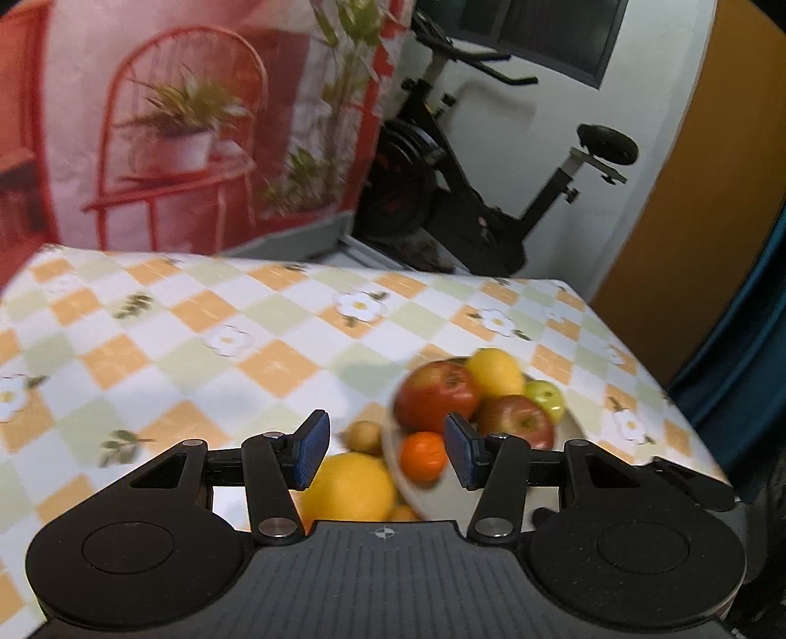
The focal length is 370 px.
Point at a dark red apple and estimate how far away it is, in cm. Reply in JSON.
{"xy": [437, 389], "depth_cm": 26.1}
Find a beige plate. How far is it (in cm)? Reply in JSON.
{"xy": [446, 500], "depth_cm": 25.0}
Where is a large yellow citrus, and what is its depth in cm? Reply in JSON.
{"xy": [495, 371], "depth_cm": 29.9}
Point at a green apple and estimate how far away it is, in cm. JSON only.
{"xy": [541, 391], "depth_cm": 30.6}
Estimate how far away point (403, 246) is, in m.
1.441
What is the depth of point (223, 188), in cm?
79.1
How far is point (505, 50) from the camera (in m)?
1.143
